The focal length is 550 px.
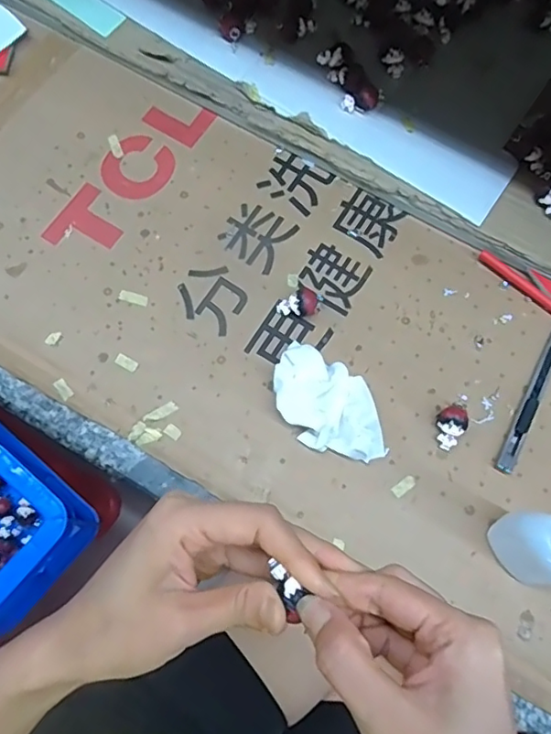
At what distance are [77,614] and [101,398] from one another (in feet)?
0.570

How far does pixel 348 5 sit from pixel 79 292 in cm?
34.1

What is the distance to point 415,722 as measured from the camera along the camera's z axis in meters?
0.197

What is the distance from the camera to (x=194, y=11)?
467 mm

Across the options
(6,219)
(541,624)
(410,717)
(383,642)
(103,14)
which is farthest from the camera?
(103,14)

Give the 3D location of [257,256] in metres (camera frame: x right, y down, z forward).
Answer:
(-0.014, -0.085, 0.424)

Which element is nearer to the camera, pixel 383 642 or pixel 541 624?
pixel 383 642

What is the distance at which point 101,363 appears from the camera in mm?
393

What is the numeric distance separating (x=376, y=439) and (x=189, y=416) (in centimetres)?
12.9

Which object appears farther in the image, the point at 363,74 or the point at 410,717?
the point at 363,74

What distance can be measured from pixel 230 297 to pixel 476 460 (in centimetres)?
21.1

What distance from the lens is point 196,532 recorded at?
0.239 m

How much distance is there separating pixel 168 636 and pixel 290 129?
1.213ft

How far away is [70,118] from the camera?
0.451 m

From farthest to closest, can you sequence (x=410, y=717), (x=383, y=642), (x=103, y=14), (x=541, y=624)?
(x=103, y=14) > (x=541, y=624) > (x=383, y=642) > (x=410, y=717)

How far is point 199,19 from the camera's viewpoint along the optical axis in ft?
1.527

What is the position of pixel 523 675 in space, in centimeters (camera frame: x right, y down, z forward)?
(15.5, 19.3, 34.5)

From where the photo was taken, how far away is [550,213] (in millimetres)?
426

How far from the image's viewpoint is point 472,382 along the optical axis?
1.321ft

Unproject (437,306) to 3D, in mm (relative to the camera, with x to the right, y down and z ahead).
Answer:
(123, -46, 420)

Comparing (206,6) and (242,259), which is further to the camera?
(206,6)

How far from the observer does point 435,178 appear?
436 mm

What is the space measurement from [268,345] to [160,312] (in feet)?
0.273
